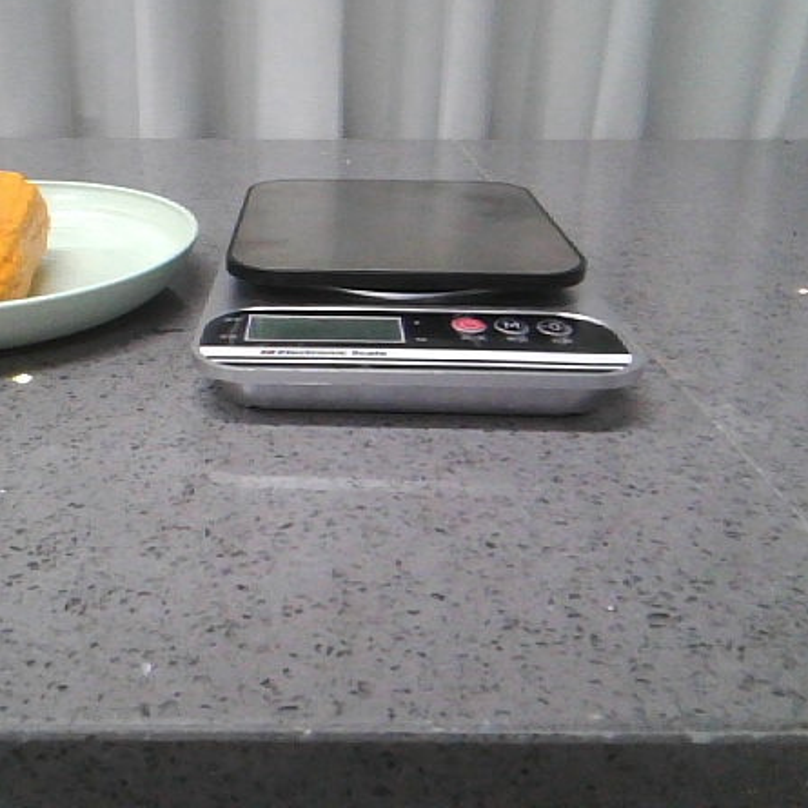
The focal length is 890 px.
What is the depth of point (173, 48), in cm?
74.4
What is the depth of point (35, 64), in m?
0.762
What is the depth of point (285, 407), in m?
0.293
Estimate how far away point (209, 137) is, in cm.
82.0
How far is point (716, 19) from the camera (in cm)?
79.3
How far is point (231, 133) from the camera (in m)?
0.837
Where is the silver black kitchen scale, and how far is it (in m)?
(398, 296), 0.331 m
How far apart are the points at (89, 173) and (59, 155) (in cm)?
6.0
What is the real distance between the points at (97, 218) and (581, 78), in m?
0.524
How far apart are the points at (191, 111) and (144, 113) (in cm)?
4.4
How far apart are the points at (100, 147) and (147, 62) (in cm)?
12.6
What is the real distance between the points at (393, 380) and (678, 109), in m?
0.680
